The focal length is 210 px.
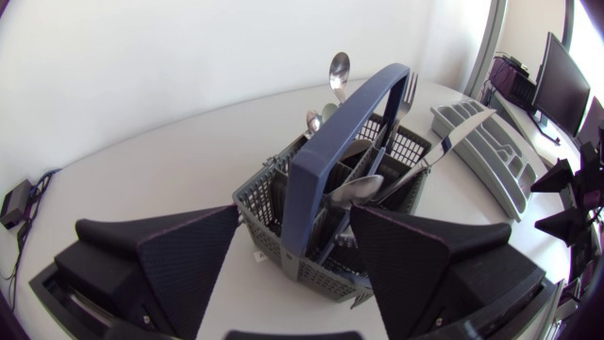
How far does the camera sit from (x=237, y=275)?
9.35 inches

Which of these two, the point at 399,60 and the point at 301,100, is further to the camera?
the point at 399,60

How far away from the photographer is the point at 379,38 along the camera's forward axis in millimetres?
583

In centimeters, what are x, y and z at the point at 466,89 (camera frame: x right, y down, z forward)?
(76.4, -28.5, 68.0)

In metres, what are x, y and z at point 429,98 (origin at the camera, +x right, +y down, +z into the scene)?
(0.458, -0.185, 0.595)

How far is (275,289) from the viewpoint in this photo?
227mm

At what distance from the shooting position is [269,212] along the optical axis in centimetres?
25.4

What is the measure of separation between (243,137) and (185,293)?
1.253ft

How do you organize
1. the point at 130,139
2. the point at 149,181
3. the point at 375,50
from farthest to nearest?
the point at 375,50
the point at 130,139
the point at 149,181

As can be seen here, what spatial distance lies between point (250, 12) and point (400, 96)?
1.213 ft

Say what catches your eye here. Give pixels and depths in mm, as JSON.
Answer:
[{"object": "blue handle", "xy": [330, 142], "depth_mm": 103}]

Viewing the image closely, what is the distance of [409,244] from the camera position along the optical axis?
0.205ft

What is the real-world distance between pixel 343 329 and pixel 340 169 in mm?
196

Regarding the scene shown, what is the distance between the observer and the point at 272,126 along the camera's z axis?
45.4 centimetres

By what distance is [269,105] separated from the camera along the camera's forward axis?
514 mm

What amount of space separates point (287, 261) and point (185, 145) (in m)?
0.335

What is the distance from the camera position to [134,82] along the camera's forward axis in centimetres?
36.6

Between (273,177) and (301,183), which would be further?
(273,177)
